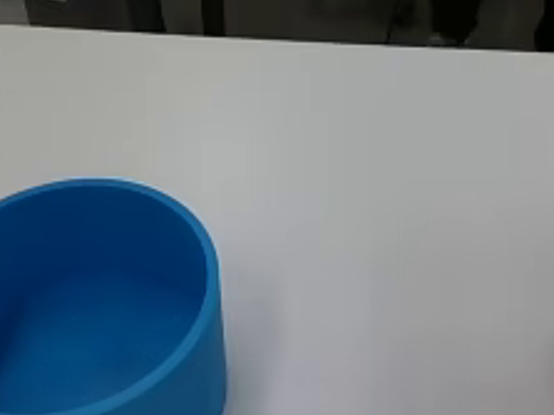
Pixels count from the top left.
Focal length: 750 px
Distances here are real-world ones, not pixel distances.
Query: What distance is there between point column 286, row 232 and point column 224, row 229?
Result: Approx. 47 mm
Query: Could you estimate how far point column 224, row 229 is from the camera?
Result: Approx. 574 mm
Query: is the camera less than 300 mm away from point column 373, row 259
True or false?
Result: False
Query: which one is more distant point column 190, row 140 or point column 329, row 262
Result: Point column 190, row 140
Query: From the camera's point of view, how much farther is point column 75, row 83 than point column 371, row 234?
Result: Approx. 136 mm
Query: Depth to point column 286, row 232, please.
Result: Approx. 573 mm
